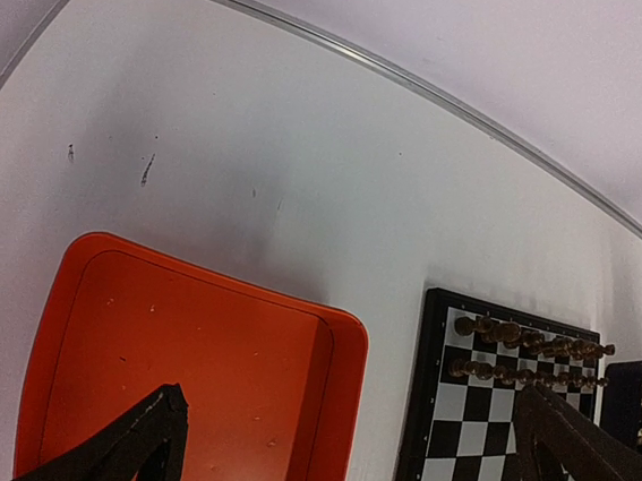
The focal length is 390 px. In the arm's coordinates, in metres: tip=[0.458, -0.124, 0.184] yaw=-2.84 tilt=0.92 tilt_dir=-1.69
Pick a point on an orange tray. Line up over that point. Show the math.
Orange tray: at (267, 364)
Spot straight below the gripper: (228, 374)
Gap right in the image: about 0.027 m
Gap up in the image: about 0.008 m
Image right, in the arm's axes = (cos(yaw), sin(yaw)) = (cos(-2.84), sin(-2.84)) = (-0.955, -0.297)
Image up, in the arm's axes = (-sin(yaw), cos(yaw)) = (0.297, -0.955)
Move = gap right * image right + gap up * image up = 0.027 * (-0.955, -0.297) + 0.008 * (0.297, -0.955) = (-0.023, -0.016) m
New position = tip + move = (0.458, -0.124) + (-0.023, -0.016) = (0.435, -0.140) m
Length of the move = sqrt((-0.023)^2 + (-0.016)^2) = 0.028 m
Lined up before the move (within 0.02 m)? 0.028 >= 0.02, so no
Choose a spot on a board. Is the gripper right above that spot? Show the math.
Board: at (459, 441)
Spot straight below the gripper: (228, 374)
Gap right in the image: about 0.185 m
Gap up in the image: about -0.062 m
Image right, in the arm's axes = (cos(yaw), sin(yaw)) = (cos(-2.84), sin(-2.84)) = (-0.955, -0.297)
Image up, in the arm's axes = (-sin(yaw), cos(yaw)) = (0.297, -0.955)
Move = gap right * image right + gap up * image up = 0.185 * (-0.955, -0.297) + (-0.062) * (0.297, -0.955) = (-0.195, 0.004) m
New position = tip + move = (0.458, -0.124) + (-0.195, 0.004) = (0.263, -0.120) m
Length of the move = sqrt((-0.195)^2 + 0.004^2) = 0.195 m
Lined up (within 0.02 m)? 0.195 >= 0.02, so no
